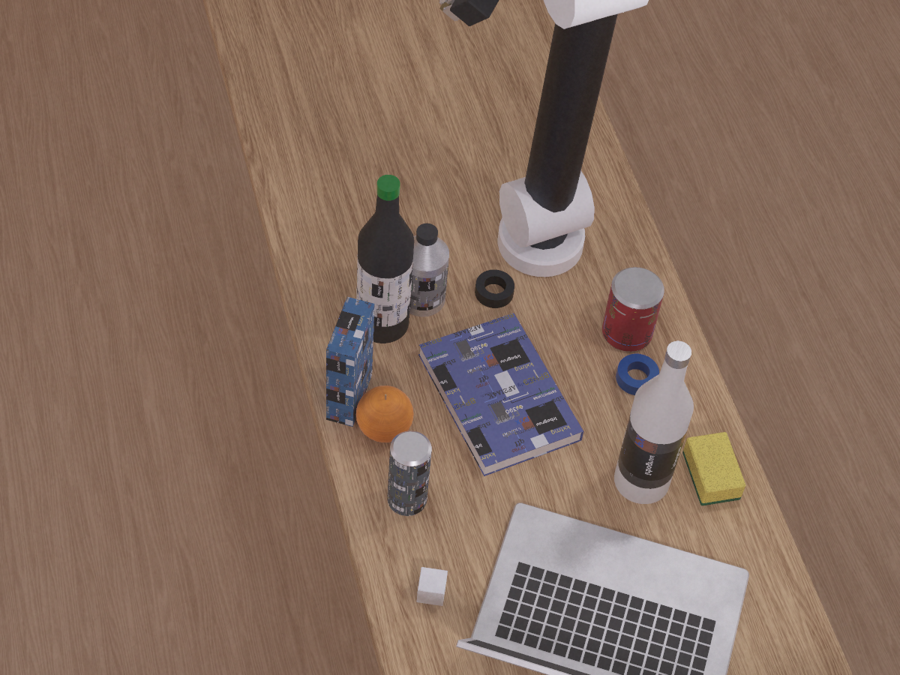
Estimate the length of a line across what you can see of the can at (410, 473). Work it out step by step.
Physical span ≈ 5.2 cm
Endpoints: (389, 471), (429, 475)
Span in the image = √((429 - 389)² + (475 - 471)²) = 40 px
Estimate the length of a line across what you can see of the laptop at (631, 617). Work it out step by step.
Physical span ≈ 31.9 cm
Endpoints: (491, 576), (732, 647)
Span in the image = √((732 - 491)² + (647 - 576)²) = 251 px
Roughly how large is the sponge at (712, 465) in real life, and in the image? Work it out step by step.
Physical span ≈ 9.5 cm
Endpoints: (702, 435), (725, 501)
Span in the image = √((725 - 702)² + (501 - 435)²) = 70 px
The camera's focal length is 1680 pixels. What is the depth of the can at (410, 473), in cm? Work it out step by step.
Depth = focal length × physical span / span in the image = 1680 × 5.2 / 40 = 218.4 cm
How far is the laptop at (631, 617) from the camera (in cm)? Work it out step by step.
Depth = focal length × physical span / span in the image = 1680 × 31.9 / 251 = 213.5 cm
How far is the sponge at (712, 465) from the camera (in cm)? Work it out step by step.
Depth = focal length × physical span / span in the image = 1680 × 9.5 / 70 = 228.0 cm
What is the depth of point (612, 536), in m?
2.210
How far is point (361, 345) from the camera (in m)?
2.203
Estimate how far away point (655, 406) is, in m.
2.095
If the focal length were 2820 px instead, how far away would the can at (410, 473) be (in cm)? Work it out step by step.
Depth = focal length × physical span / span in the image = 2820 × 5.2 / 40 = 366.6 cm
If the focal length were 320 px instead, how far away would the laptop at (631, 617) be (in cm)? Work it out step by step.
Depth = focal length × physical span / span in the image = 320 × 31.9 / 251 = 40.7 cm
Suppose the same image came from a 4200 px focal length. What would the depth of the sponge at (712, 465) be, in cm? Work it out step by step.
Depth = focal length × physical span / span in the image = 4200 × 9.5 / 70 = 570.0 cm
